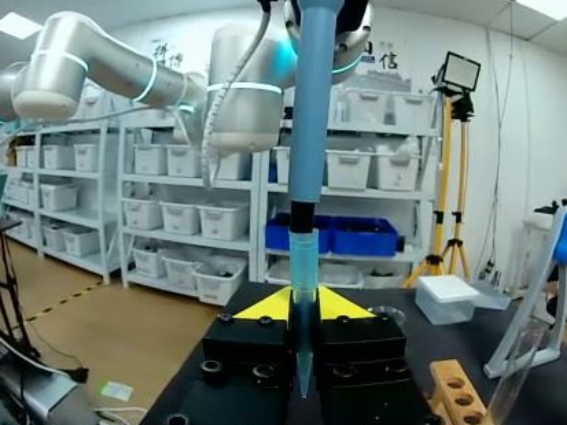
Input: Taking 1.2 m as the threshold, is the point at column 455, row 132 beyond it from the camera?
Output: yes
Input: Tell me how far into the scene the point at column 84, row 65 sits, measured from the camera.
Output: about 0.36 m
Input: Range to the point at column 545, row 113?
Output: about 1.91 m
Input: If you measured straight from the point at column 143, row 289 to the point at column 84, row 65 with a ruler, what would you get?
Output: about 2.21 m
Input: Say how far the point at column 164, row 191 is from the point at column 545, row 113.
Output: about 3.90 m
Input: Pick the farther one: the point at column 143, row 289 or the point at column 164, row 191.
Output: the point at column 164, row 191
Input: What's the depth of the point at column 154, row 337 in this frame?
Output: about 1.57 m
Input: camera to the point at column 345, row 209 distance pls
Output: about 2.37 m
